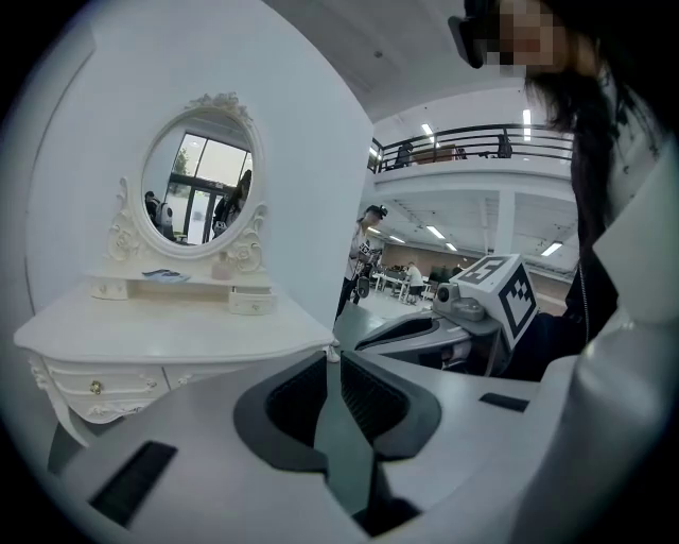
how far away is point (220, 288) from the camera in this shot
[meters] 0.508 meters
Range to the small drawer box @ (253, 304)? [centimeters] 50.5 centimeters
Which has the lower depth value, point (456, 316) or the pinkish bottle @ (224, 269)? point (456, 316)
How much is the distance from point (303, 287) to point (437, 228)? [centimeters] 469.2 centimeters
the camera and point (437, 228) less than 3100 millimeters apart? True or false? false
